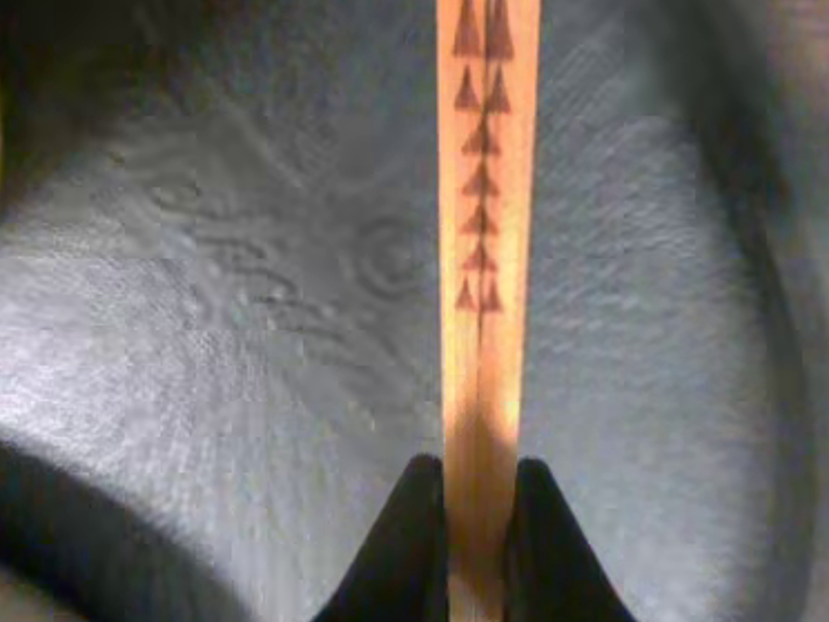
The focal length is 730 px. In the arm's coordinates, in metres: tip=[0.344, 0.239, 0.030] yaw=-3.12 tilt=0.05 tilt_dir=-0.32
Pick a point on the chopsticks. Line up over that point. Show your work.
Chopsticks: pixel (486, 166)
Going straight down, the gripper lands at: (473, 494)
Error right in the image ~ 0.002 m
Error up in the image ~ 0.050 m
Image right, in the arm's axes = (cos(yaw), sin(yaw)) = (cos(-3.12), sin(-3.12)) = (-1.000, -0.022)
Image up, in the arm's axes = (-sin(yaw), cos(yaw)) = (0.022, -1.000)
Move = error right * image right + error up * image up = 0.002 * (-1.000, -0.022) + 0.050 * (0.022, -1.000) = (-0.001, -0.050) m
Target = tip + move = (0.344, 0.239) + (-0.001, -0.050) = (0.343, 0.189) m
Distance to move = sqrt((-0.001)**2 + (-0.050)**2) = 0.050 m
Already lined up (within 0.02 m)? 0.050 >= 0.02, so no
